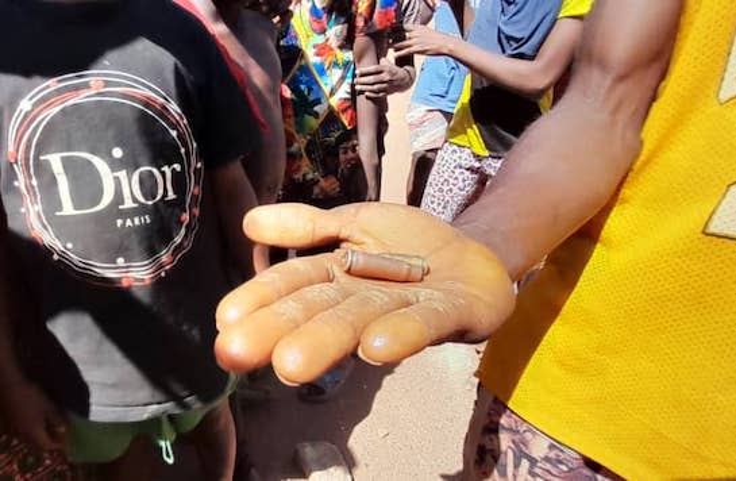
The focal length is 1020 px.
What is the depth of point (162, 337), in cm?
67.1
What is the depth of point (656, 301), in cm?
53.4
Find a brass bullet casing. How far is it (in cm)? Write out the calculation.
Pixel: (385, 266)
Edge pixels: (342, 261), (428, 270)
Span in pixels = sqrt((428 - 342)^2 + (270 - 261)^2) = 86 px
Actual span: about 4.2 cm
Distance = focal length * actual span / span in pixels = 1020 * 4.2 / 86 = 49.8 cm
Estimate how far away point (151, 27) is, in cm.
64.1
